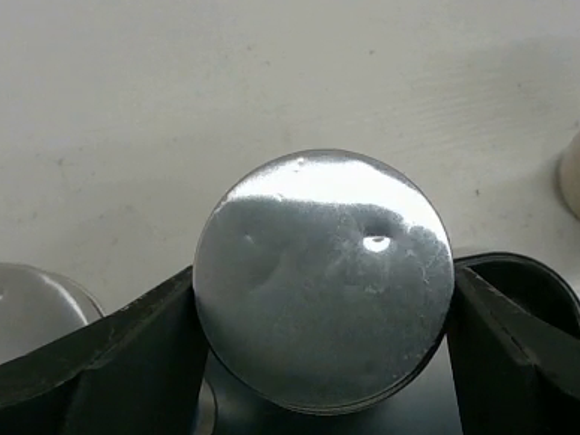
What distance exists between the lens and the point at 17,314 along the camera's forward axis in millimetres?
150

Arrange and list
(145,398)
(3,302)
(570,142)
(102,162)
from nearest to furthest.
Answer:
(145,398) → (3,302) → (570,142) → (102,162)

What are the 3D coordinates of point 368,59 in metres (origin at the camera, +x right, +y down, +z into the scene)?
(0.049, -0.098, 0.357)

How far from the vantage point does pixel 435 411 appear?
274mm

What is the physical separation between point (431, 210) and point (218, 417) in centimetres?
19.0

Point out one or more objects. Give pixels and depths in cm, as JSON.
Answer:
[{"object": "silver-lidded blue-banded shaker", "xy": [323, 278], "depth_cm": 12.7}]

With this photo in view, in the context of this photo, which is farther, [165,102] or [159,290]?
[165,102]

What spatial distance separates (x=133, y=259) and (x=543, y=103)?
0.252m

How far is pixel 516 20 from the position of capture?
36.4 cm

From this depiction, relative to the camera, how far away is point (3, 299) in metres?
0.152

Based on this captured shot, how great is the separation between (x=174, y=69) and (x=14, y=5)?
0.119m

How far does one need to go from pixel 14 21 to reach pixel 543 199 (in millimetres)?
342

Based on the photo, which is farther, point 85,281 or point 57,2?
point 57,2

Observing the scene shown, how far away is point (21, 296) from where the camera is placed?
0.152 meters

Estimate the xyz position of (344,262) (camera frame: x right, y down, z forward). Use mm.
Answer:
(12, 10, 127)

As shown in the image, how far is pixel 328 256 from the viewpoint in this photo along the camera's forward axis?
0.128m

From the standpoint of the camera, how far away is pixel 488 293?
116 mm

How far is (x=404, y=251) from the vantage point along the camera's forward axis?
12.7 centimetres
